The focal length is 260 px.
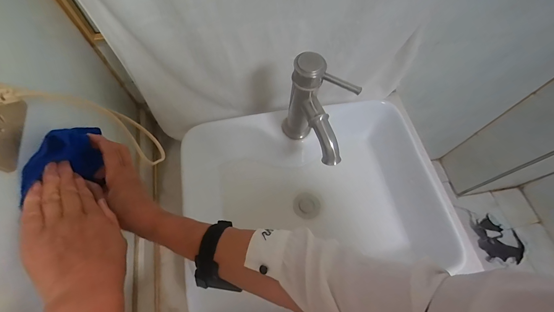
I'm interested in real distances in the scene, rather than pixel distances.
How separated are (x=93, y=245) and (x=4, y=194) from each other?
0.09 m

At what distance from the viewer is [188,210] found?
476 millimetres

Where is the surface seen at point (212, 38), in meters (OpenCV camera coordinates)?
(-0.112, -0.203, 0.443)

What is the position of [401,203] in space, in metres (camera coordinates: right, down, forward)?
(0.264, 0.100, 0.543)

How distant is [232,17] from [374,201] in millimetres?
469

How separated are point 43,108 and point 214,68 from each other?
0.27 meters

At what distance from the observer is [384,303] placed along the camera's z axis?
9.23 inches

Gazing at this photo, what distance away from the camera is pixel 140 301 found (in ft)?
1.53

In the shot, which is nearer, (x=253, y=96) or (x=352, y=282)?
(x=352, y=282)

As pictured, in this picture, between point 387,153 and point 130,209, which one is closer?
point 130,209

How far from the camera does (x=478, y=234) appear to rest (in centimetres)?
125.9

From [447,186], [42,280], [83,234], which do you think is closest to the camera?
[42,280]

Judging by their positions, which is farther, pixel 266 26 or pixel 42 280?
pixel 266 26

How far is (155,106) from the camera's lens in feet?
1.75

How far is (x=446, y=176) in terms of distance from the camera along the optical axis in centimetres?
140.4

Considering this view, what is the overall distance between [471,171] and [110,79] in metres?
1.49

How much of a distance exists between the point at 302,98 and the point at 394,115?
0.25 metres

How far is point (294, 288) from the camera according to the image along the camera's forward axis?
298mm

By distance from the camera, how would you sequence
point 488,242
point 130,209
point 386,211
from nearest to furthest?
point 130,209, point 386,211, point 488,242

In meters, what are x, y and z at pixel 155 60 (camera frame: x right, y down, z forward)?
(-0.220, -0.172, 0.463)

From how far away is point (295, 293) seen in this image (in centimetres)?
29.8

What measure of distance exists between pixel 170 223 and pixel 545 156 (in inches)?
48.41

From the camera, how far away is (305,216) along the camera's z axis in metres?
0.57
